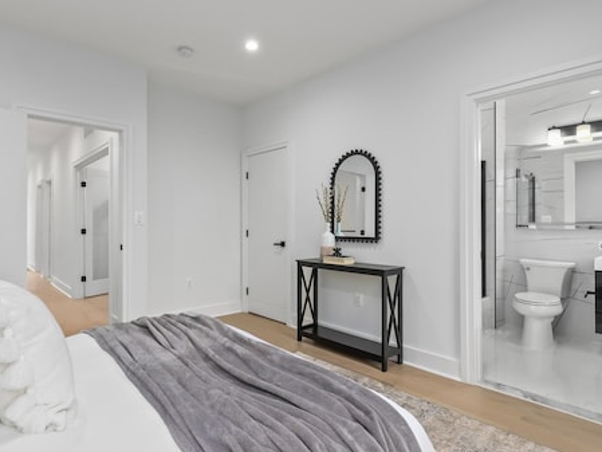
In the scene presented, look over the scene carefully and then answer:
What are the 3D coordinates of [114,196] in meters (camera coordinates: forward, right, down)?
(3.49, -1.85, -0.29)

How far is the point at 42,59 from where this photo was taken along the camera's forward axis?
9.10 ft

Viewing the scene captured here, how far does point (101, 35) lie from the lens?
280cm

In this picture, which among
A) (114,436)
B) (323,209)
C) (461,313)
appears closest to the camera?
(114,436)

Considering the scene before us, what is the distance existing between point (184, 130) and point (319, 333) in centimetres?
270

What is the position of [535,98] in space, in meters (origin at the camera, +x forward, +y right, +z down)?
(4.08, 2.47, -1.36)

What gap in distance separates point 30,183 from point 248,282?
6695 mm

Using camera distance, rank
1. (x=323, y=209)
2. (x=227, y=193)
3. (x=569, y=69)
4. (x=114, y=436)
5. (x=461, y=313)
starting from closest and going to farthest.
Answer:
(x=114, y=436) < (x=569, y=69) < (x=461, y=313) < (x=323, y=209) < (x=227, y=193)

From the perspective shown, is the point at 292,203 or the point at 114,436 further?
the point at 292,203

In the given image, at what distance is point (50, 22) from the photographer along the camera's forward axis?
2.58m

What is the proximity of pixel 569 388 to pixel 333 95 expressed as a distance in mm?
2997

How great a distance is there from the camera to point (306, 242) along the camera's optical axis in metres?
4.00

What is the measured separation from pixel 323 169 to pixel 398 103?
982 millimetres

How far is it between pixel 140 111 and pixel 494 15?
9.85 feet

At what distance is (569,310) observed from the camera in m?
4.02

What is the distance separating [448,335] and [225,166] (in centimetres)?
309

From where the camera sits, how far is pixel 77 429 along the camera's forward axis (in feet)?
3.44

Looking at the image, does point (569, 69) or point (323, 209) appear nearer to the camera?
point (569, 69)

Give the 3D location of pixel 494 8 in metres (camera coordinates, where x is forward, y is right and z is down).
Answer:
(2.59, 1.31, -1.50)

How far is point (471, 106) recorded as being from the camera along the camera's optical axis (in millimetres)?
2733

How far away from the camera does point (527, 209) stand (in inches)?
168

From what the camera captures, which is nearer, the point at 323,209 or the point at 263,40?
the point at 263,40

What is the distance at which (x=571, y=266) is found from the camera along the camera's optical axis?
12.7ft
